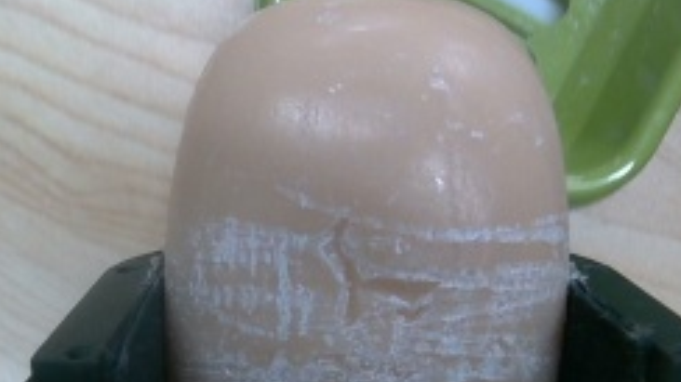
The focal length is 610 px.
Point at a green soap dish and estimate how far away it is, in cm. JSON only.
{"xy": [623, 54], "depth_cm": 14.1}
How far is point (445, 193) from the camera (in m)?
0.065
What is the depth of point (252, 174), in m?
0.067
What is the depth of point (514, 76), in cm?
7.0
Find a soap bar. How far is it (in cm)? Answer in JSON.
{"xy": [369, 305], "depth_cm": 6.6}
